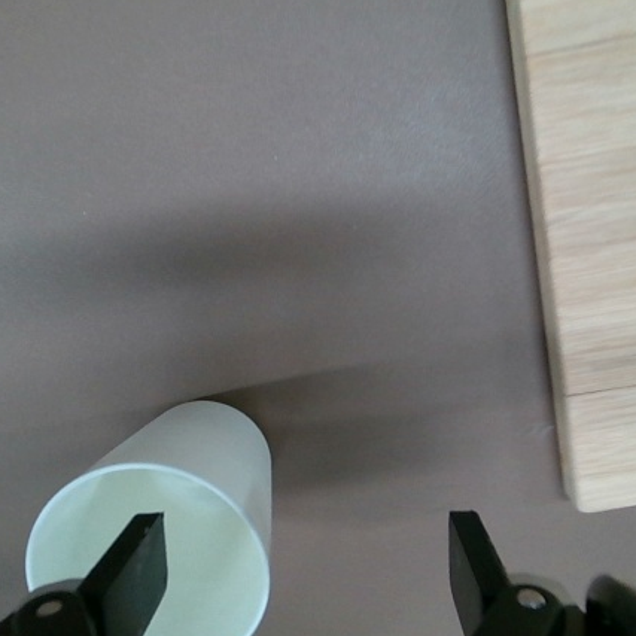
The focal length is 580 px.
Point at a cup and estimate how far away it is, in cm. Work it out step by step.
Pixel: (195, 465)
Endpoints: (97, 461), (258, 622)
Size in the image = sqrt((258 - 97)^2 + (622 - 461)^2) = 228 px
Actual size: about 7.0 cm
Depth = focal length * actual size / size in the image = 580 * 7.0 / 228 = 17.8 cm
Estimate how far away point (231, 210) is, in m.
0.232
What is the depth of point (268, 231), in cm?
23.4
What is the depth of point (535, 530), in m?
0.261
